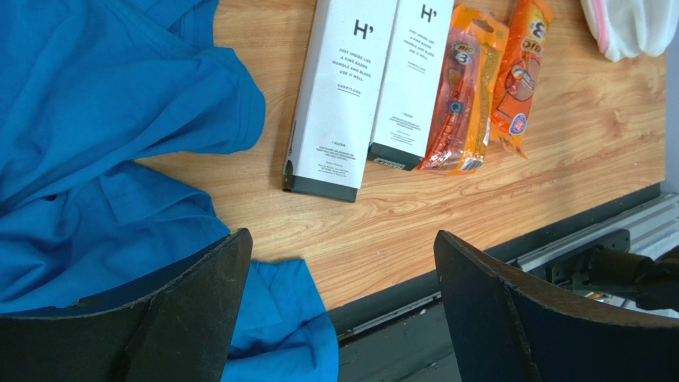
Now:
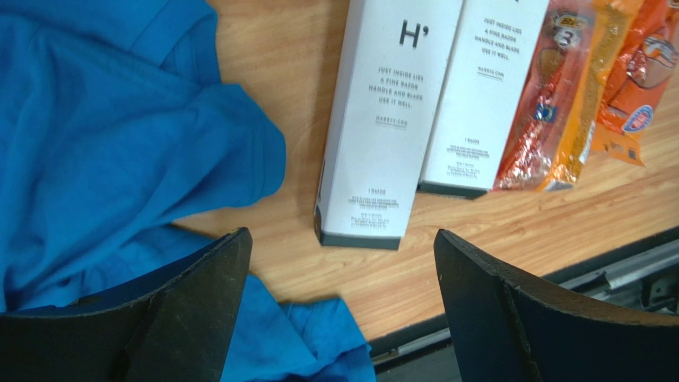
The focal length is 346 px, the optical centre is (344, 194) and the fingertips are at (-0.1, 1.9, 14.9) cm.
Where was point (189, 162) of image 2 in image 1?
[190, 98]
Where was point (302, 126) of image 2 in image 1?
[276, 98]
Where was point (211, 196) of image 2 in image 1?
[204, 132]
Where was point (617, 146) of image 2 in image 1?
[508, 142]
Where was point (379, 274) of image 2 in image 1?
[336, 240]
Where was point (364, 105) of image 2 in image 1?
[328, 74]
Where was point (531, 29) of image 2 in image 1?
[440, 43]
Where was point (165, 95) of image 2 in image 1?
[170, 50]
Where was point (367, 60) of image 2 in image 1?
[331, 42]
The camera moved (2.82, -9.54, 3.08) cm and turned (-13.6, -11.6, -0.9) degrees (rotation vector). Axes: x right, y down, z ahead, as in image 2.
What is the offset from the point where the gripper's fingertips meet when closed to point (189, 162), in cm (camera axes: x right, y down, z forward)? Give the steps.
In image 1: (190, 98)
Lens distortion: small
Corrected for the turn = (190, 98) rotated by (13.6, 11.6, 0.9) degrees = (260, 10)
Parallax in y = 10 - 162 = -152 px
Pixels from centre = 10 - 194 = -184 px
Depth = (focal length × move down - pixels from centre × move ahead) / parallax = (346 × (-9.54) - (-184) × 3.08) / (-152) = (-3300.84 - (-566.72)) / (-152) = -2734.12 / (-152) = 18.0 cm
Right of the camera = (x - centre x) × depth / focal length = (189 - 344) × 18.0 / 346 = -8.1 cm
Down from the camera = (y - centre y) × depth / focal length = (162 - 194) × 18.0 / 346 = -1.7 cm
From the fingertips = (right, down, depth) - fingertips = (-8.1, -1.7, 18.0) - (-0.1, 1.9, 14.9) = (-8.0, -3.6, 3.1) cm
Between the fingers? no
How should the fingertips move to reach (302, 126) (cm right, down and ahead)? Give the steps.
In image 1: (276, 98)
Lens distortion: small
Corrected for the turn = (276, 98) rotated by (13.6, 11.6, 0.9) degrees = (346, 4)
Parallax in y = 4 - 126 = -122 px
Pixels from centre = 4 - 194 = -190 px
Depth = (focal length × move down - pixels from centre × move ahead) / parallax = (346 × (-9.54) - (-190) × 3.08) / (-122) = (-3300.84 - (-585.2)) / (-122) = -2715.64 / (-122) = 22.3 cm
Right of the camera = (x - centre x) × depth / focal length = (302 - 344) × 22.3 / 346 = -2.7 cm
Down from the camera = (y - centre y) × depth / focal length = (126 - 194) × 22.3 / 346 = -4.4 cm
From the fingertips = (right, down, depth) - fingertips = (-2.7, -4.4, 22.3) - (-0.1, 1.9, 14.9) = (-2.6, -6.3, 7.4) cm
Between the fingers? no
